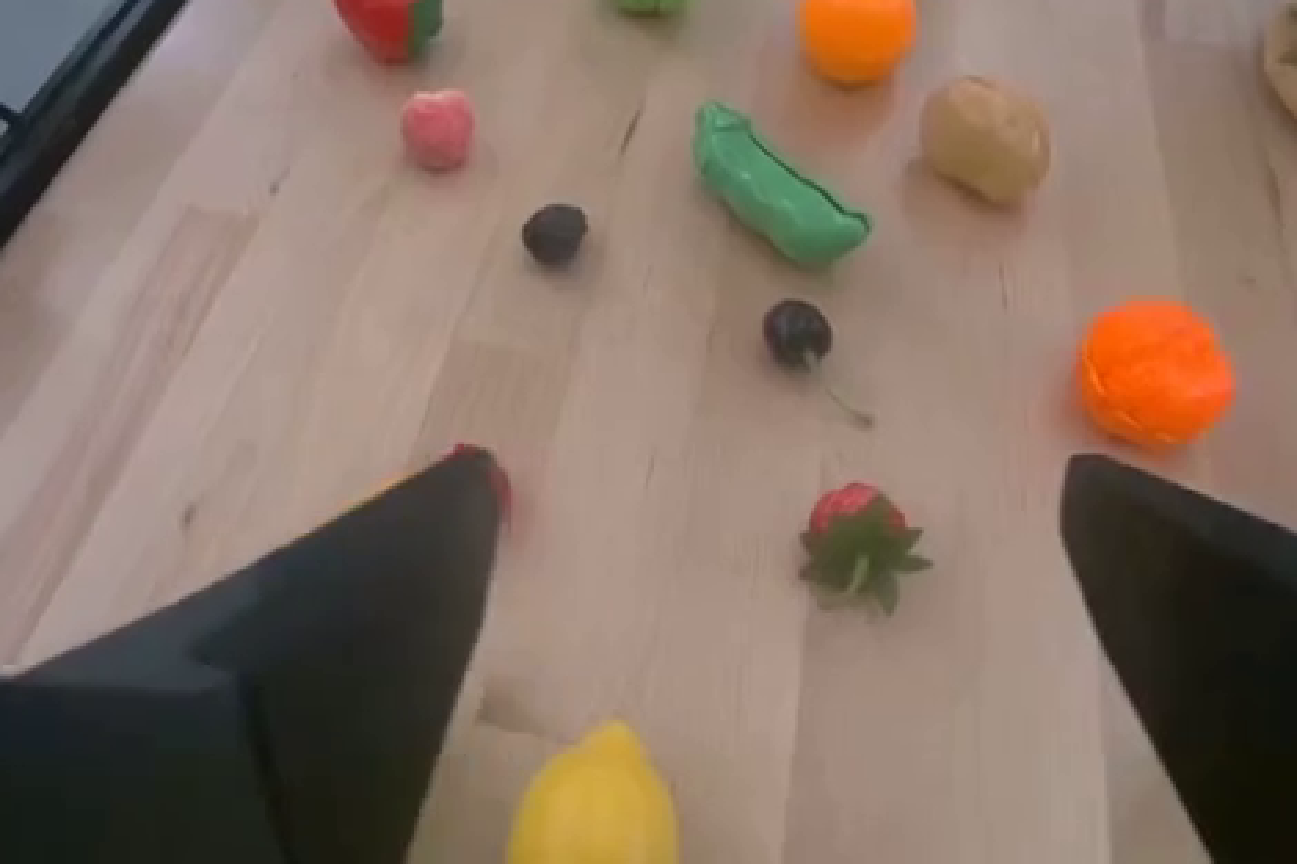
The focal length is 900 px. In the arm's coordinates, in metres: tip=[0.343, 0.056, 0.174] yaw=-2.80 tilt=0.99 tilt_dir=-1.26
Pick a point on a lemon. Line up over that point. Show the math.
Lemon: pixel (597, 799)
Where the gripper would land: (690, 794)
Gap right in the picture ≈ -0.024 m
Gap up in the picture ≈ -0.007 m
Picture right, in the arm's axes = (cos(yaw), sin(yaw)) = (cos(-2.80), sin(-2.80)) = (-0.942, -0.335)
Picture up, in the arm's axes = (-sin(yaw), cos(yaw)) = (0.335, -0.942)
Move = gap right × picture right + gap up × picture up = -0.024 × (-0.942, -0.335) + (-0.007) × (0.335, -0.942) = (0.020, 0.015) m
Goal = tip + move = (0.343, 0.056) + (0.020, 0.015) = (0.363, 0.071) m
Length of the move = √(0.020² + 0.015²) = 0.025 m
Lined up already (within 0.02 m)? 0.025 ≥ 0.02, so no
